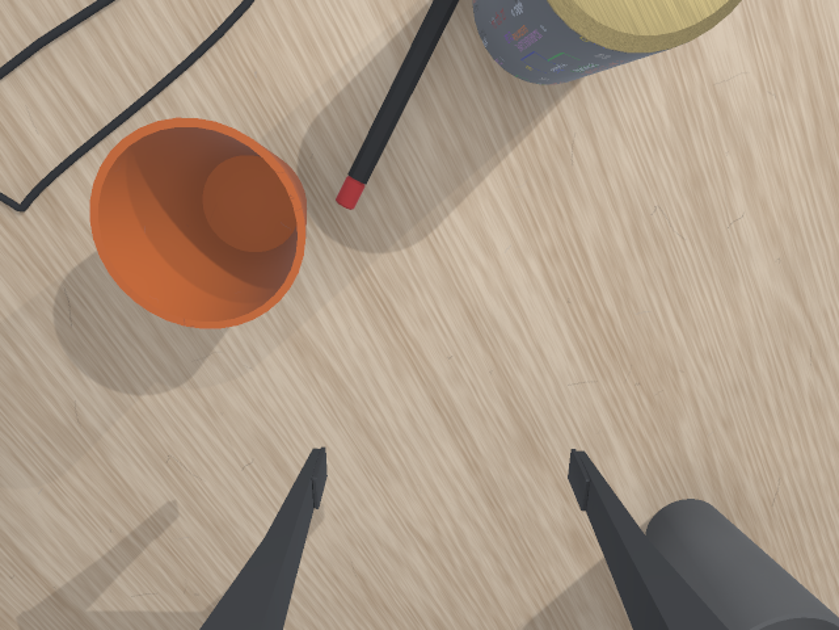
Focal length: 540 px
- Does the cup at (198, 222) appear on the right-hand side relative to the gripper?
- no
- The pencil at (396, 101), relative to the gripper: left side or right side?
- left
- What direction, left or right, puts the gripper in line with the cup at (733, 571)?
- right
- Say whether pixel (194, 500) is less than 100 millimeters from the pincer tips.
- no
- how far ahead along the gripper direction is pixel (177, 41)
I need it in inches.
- 5.0 inches
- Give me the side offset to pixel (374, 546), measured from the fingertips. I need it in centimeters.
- left 3.8 centimeters
